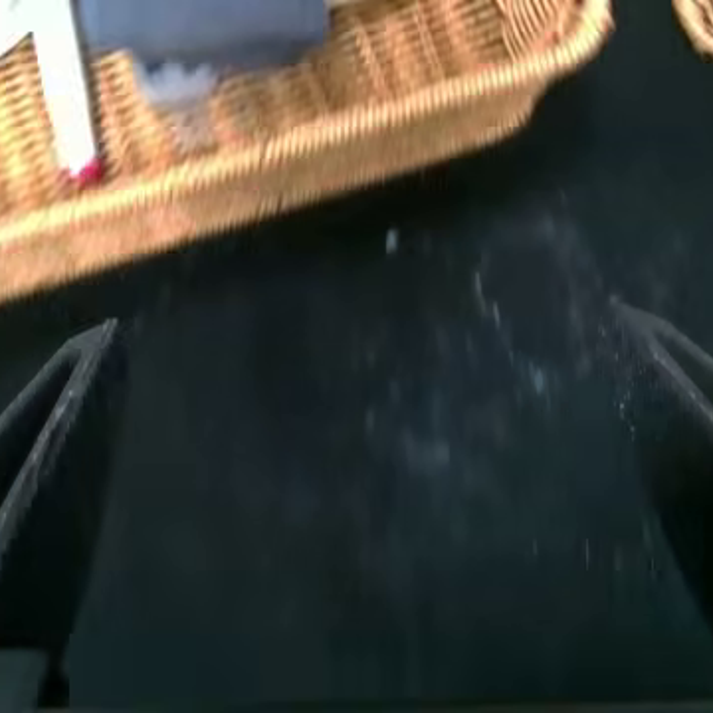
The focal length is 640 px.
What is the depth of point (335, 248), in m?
0.285
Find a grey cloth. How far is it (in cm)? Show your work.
Location: (224, 32)
Edges: (82, 34), (327, 34)
Span in the image = 327 − 82 = 245 px
Actual span ≈ 8.9 cm
Depth = focal length × actual span ÷ span in the image = 640 × 8.9 ÷ 245 = 23.2 cm
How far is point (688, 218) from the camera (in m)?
0.297
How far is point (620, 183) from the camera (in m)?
0.297
